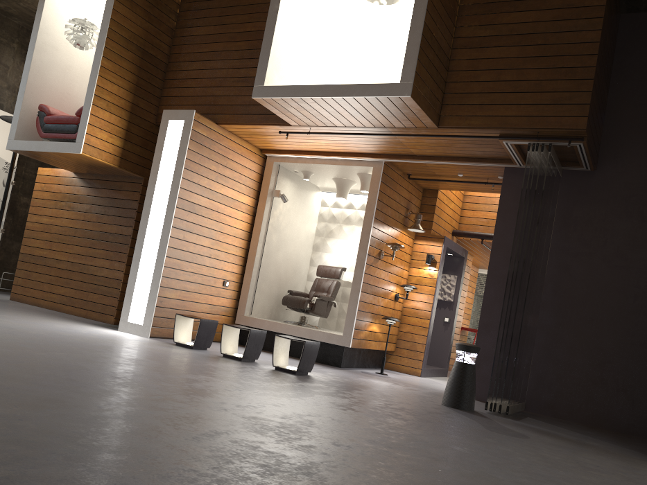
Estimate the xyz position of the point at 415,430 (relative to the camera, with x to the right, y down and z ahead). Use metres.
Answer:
(0.69, 1.40, 4.50)

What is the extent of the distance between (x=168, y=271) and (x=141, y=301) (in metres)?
0.53

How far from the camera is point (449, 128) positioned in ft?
23.3

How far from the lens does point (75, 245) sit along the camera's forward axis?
9.70 m

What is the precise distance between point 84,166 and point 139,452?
7.41 metres

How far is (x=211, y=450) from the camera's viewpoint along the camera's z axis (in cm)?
289

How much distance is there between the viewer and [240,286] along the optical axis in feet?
31.5

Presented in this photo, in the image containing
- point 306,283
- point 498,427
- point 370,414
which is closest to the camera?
point 370,414

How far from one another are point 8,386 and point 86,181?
6.85m

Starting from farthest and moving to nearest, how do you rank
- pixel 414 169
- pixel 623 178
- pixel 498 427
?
pixel 414 169 → pixel 623 178 → pixel 498 427

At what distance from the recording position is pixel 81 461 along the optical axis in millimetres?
2365

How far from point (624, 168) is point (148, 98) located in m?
6.55

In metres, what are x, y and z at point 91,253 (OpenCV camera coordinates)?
(-3.55, 0.18, 9.45)

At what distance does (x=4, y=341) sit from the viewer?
17.1 ft

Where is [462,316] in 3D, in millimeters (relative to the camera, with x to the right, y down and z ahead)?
(3309, 1763, 14564)

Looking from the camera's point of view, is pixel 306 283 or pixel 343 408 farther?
pixel 306 283

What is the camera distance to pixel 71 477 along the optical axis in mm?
2162

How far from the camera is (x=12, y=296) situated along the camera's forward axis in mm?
10149

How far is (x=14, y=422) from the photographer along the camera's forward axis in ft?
8.98

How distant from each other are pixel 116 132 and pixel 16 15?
4736 millimetres

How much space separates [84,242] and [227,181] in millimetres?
2524

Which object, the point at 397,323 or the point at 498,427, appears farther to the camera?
the point at 397,323

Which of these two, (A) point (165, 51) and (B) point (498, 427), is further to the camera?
(A) point (165, 51)
